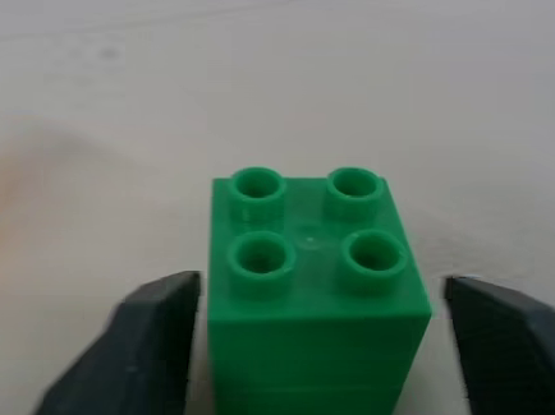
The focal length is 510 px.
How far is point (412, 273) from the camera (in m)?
0.08
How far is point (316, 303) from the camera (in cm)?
7.6
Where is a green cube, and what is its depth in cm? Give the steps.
Position in the image: (321, 309)
Opposite edges: (209, 304), (429, 304)
Size in the image = 429 - 209 = 220 px
Physical size ≈ 3.3 cm
Distance = focal length * physical size / size in the image = 510 * 3.3 / 220 = 7.7 cm
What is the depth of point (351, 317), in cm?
7.5
